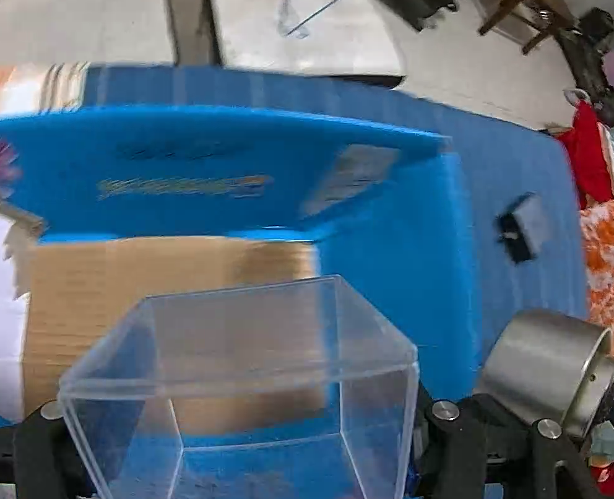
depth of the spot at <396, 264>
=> 25.9 centimeters from the camera.
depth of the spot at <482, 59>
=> 158.9 centimeters from the camera.
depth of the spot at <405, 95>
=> 37.1 centimeters from the camera.
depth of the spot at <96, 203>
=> 22.3 centimeters from the camera.
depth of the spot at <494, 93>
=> 156.5 centimeters from the camera.
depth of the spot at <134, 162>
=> 19.9 centimeters from the camera.
